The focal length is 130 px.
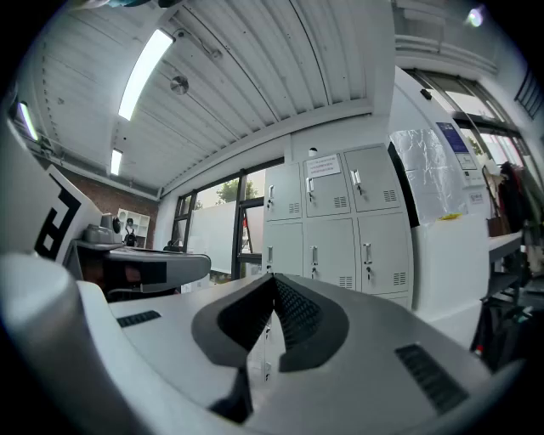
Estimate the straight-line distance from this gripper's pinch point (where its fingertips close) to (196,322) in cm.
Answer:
7.1

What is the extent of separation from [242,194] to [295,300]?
2232 mm

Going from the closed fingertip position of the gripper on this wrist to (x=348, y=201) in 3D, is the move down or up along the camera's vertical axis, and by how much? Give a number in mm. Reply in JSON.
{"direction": "up", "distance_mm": 121}

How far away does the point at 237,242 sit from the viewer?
76.30 inches

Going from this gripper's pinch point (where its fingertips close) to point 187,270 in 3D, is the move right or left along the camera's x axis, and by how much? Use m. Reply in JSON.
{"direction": "left", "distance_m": 0.081}

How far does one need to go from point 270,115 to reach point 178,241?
3.780 meters

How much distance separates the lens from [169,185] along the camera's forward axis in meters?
3.272

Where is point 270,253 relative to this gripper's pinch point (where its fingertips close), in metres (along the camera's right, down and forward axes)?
(-0.018, 0.222, 0.745)

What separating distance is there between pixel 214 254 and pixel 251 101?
2.545 meters

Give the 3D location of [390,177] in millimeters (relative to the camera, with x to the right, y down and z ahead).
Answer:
(695, -217, 600)

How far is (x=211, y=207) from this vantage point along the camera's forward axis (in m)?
2.625

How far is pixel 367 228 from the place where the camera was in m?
0.615

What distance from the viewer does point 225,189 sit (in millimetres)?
2577

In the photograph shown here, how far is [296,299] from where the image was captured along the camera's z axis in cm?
7.6

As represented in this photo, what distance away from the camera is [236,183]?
8.038ft

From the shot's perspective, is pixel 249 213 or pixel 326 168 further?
pixel 249 213

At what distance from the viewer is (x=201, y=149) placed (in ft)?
7.020

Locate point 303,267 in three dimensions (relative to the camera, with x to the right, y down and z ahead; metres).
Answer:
(0.172, 0.325, 0.731)

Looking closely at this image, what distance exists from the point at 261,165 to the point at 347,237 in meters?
1.932

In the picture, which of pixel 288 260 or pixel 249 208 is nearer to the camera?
pixel 288 260

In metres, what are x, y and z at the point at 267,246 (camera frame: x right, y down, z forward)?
(-0.050, 0.234, 0.878)

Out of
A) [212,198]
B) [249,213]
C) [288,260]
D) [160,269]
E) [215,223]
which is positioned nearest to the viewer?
[160,269]

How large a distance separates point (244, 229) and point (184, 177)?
216.7 centimetres

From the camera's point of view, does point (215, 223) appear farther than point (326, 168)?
Yes

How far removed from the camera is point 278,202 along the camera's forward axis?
36.36 inches

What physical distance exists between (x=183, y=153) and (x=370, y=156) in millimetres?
2991

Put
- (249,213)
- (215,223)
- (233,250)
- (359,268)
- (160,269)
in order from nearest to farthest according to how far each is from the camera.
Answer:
(160,269) < (359,268) < (233,250) < (249,213) < (215,223)
